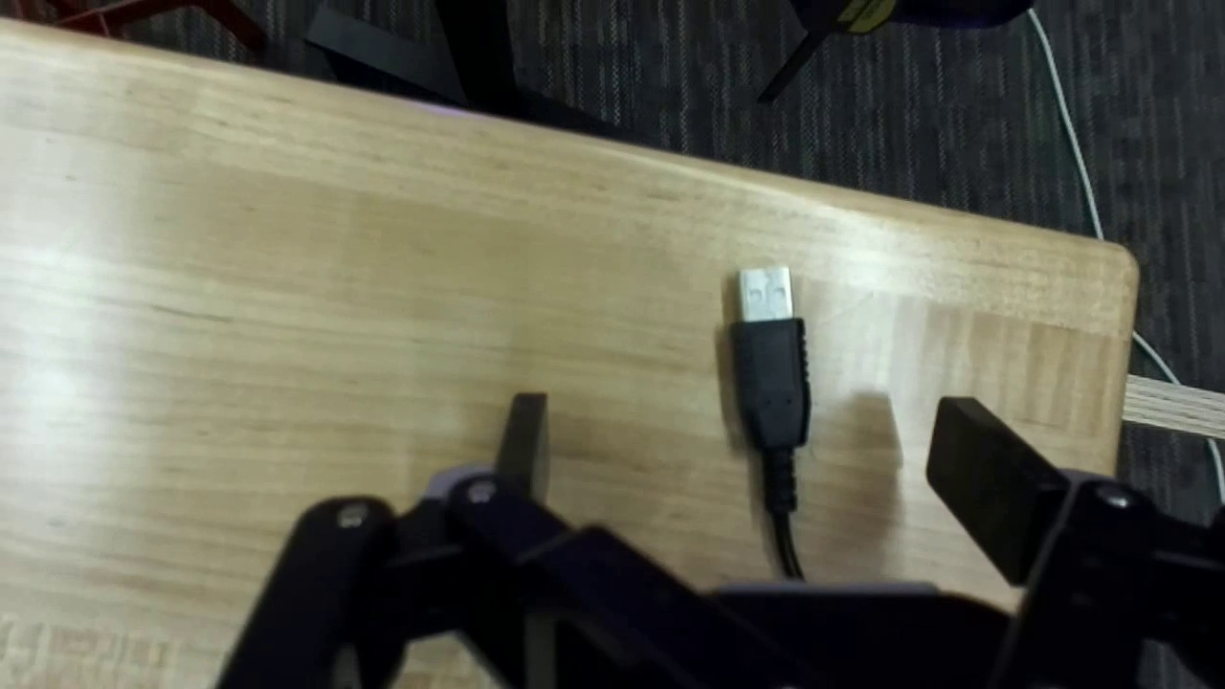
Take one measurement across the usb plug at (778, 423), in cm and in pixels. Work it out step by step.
Real span ≈ 1.5 cm
Edge pixels: (742, 427), (809, 421)
Span in pixels = √((809 - 742)² + (427 - 421)²) = 67 px
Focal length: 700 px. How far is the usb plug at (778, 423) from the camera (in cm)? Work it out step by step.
Depth = focal length × real span / span in pixels = 700 × 1.5 / 67 = 15.7 cm
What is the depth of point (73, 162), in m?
0.160
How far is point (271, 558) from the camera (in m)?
0.158
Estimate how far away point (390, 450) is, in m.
0.161
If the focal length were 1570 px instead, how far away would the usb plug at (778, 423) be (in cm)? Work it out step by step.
Depth = focal length × real span / span in pixels = 1570 × 1.5 / 67 = 35.1 cm
